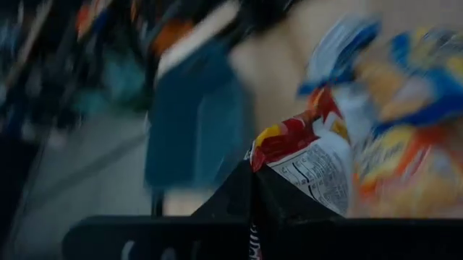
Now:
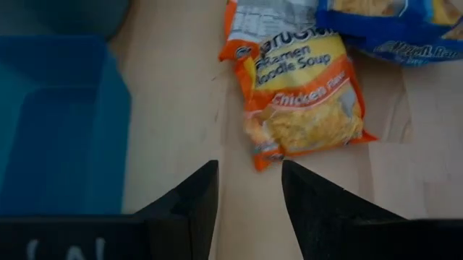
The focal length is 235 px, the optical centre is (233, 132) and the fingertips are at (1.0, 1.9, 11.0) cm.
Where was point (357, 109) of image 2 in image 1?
[454, 168]
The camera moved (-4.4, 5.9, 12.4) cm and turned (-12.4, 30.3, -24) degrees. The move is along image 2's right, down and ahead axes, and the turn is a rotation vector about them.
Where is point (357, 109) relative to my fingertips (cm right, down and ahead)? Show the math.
Match in image 1: (454, 168)
Lens distortion: small
Without the rotation = (454, 168) rotated by (12.4, -30.3, 24) degrees = (272, 157)
Disparity in x = 272 - 357 = -85 px
Pixels from centre = 272 - 233 = 39 px
Depth = (focal length * move right - pixels from centre * move ahead) / disparity = (235 * (-4.4) - 39 * 12.4) / (-85) = (-1034 - 483.6) / (-85) = -1517.6 / (-85) = 17.9 cm
Right of the camera = (x - centre x) * depth / focal length = (357 - 233) * 17.9 / 235 = 9.4 cm
Down from the camera = (y - centre y) * depth / focal length = (109 - 132) * 17.9 / 235 = -1.8 cm
From the fingertips = (right, down, depth) - fingertips = (9.4, -1.8, 17.9) - (1.0, 1.9, 11.0) = (8.4, -3.7, 6.9) cm
Is that point where the fingertips would close? no
